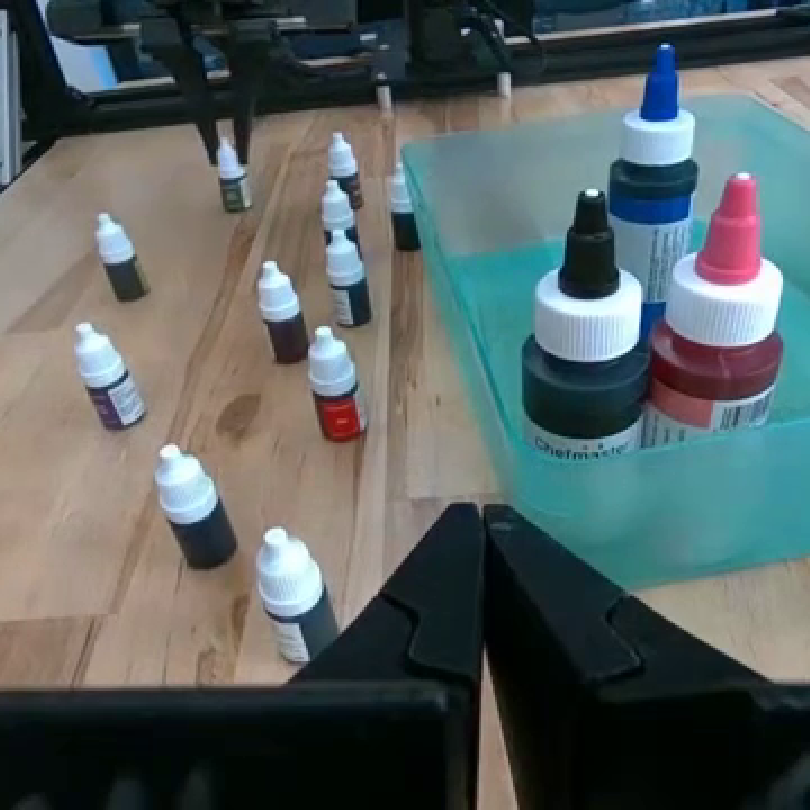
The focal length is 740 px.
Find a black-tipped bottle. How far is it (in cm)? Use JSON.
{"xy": [581, 381], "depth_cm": 19.0}
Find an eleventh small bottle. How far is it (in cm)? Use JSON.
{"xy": [106, 379], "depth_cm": 30.5}
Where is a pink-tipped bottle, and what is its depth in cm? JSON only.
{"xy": [716, 347], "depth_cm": 18.2}
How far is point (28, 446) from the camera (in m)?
0.32
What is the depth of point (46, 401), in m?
0.34
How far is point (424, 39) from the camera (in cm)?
63.1
